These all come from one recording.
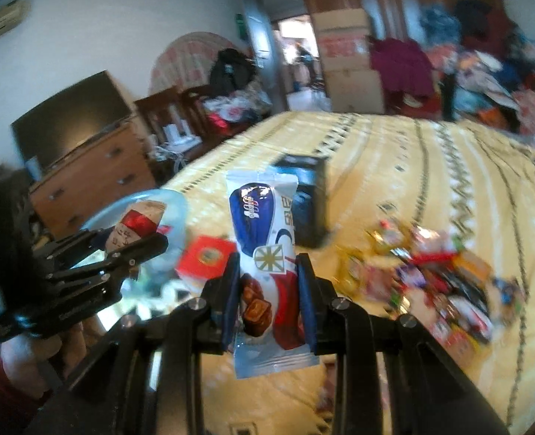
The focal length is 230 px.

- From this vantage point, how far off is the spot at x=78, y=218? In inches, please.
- roughly 38.5 inches
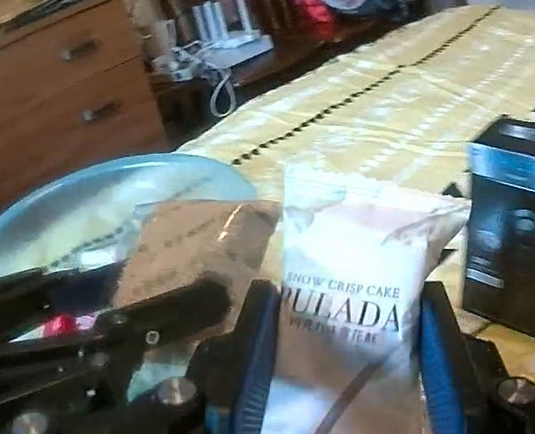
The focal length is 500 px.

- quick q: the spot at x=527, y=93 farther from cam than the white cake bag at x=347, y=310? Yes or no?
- yes
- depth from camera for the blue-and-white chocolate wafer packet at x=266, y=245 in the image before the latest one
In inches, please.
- roughly 4.5 inches
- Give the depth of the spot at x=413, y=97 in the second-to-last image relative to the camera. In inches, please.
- roughly 45.7 inches
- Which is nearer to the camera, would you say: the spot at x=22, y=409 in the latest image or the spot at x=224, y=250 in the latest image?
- the spot at x=22, y=409 in the latest image
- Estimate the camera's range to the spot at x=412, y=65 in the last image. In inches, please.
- roughly 37.6 inches
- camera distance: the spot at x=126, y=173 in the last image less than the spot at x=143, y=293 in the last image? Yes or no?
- no
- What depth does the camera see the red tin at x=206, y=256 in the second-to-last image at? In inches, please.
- roughly 11.8 inches
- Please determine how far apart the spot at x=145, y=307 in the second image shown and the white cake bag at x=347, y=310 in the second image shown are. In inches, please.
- roughly 3.3 inches
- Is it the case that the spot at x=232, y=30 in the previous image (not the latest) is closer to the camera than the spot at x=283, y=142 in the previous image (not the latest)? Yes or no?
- no
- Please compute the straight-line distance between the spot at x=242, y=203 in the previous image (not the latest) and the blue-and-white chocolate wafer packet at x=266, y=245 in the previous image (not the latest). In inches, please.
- roughly 1.0 inches
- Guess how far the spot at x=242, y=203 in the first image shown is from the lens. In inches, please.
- roughly 4.7 inches
